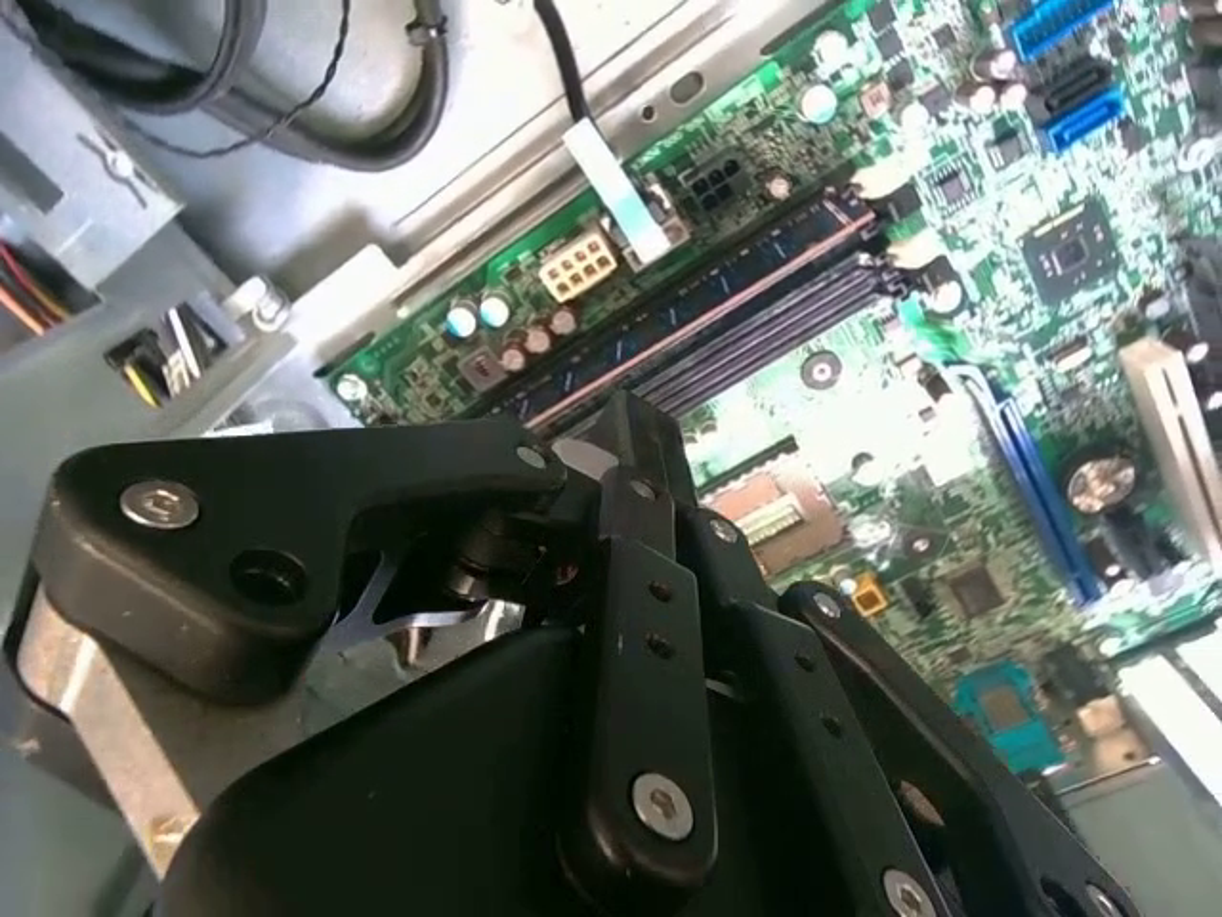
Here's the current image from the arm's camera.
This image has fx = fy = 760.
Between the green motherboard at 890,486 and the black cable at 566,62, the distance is 15.6cm.
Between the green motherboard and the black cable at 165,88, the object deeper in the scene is the green motherboard.
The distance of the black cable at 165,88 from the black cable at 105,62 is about 1.3cm.
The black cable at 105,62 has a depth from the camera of 17.0cm.
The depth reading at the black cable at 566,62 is 17.8cm.
